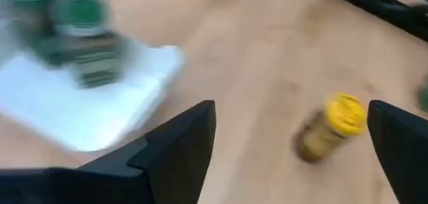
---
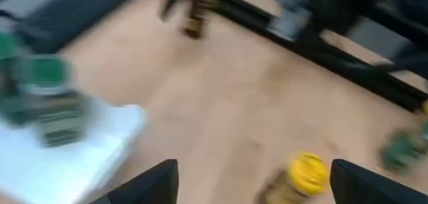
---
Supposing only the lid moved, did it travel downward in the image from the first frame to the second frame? Yes.
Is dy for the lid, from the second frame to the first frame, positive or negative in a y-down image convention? Negative.
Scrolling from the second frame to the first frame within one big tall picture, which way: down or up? Down.
